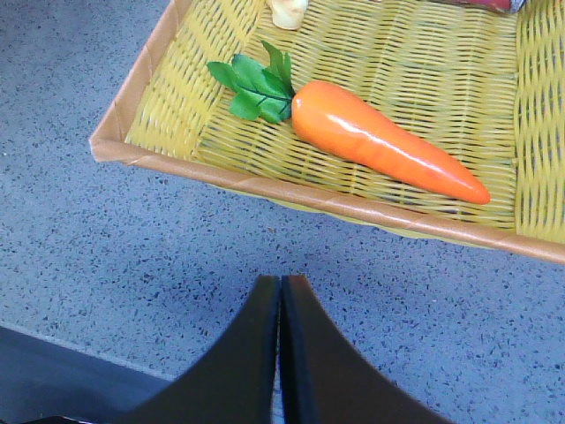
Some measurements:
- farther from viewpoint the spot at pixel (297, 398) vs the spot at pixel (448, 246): The spot at pixel (448, 246).
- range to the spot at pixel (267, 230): 290 millimetres.
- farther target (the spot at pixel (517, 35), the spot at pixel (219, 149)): The spot at pixel (517, 35).
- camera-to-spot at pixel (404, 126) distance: 315 millimetres.
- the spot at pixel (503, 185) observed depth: 292 millimetres.
